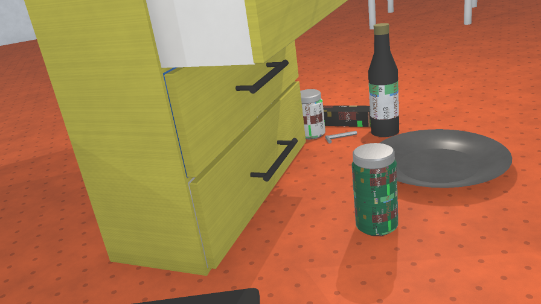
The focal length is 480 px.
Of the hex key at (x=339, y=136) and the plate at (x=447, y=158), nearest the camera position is the plate.
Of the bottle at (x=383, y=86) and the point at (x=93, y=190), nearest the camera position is the point at (x=93, y=190).
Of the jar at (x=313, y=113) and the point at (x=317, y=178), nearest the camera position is the point at (x=317, y=178).
